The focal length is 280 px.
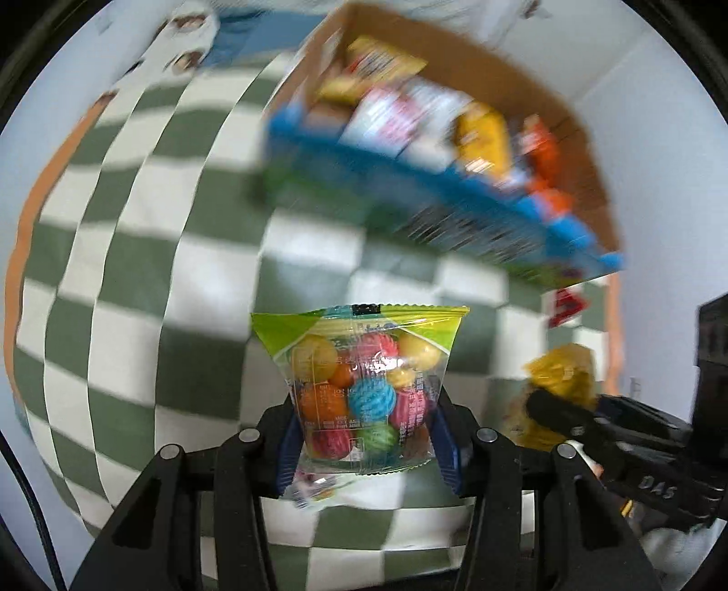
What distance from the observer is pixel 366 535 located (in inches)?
8.77

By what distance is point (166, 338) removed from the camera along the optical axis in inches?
7.83

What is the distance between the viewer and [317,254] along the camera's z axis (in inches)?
9.46

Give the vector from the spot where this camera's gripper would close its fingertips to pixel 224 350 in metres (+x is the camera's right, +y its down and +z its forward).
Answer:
(-0.117, 0.002, 0.084)

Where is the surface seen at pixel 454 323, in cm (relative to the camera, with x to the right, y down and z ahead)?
(3.0, 0.6, 9.3)

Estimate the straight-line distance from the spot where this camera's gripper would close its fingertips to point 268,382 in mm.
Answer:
125

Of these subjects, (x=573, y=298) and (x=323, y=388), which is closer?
(x=323, y=388)

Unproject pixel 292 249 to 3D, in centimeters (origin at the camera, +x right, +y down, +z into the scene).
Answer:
(-6.2, -4.9, 23.5)

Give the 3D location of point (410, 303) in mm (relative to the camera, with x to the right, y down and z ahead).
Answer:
(42, -3, 256)

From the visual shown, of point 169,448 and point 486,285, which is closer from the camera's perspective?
point 169,448

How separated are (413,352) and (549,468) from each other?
0.06 metres

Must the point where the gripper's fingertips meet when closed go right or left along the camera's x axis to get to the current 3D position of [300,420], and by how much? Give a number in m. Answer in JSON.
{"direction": "left", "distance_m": 0.022}

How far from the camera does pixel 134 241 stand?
19.5cm

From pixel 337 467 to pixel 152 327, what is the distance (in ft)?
0.67

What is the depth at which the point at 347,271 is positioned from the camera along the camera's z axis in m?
0.25

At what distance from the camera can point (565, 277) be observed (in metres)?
0.26

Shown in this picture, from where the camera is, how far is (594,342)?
12.36 inches

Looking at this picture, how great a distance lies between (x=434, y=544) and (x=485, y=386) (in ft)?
0.66

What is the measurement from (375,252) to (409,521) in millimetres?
281

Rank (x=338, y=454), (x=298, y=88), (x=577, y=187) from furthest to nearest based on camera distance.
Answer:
(x=577, y=187)
(x=298, y=88)
(x=338, y=454)

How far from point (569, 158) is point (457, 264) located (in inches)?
8.93

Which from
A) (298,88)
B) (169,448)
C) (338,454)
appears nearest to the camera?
(169,448)

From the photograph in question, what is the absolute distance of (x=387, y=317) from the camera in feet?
0.29

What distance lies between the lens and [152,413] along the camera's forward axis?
186 mm

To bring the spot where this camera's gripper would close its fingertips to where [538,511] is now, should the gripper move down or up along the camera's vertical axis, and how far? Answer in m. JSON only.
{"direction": "down", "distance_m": 0.025}

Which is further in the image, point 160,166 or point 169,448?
point 160,166

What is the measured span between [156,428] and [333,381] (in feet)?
0.72
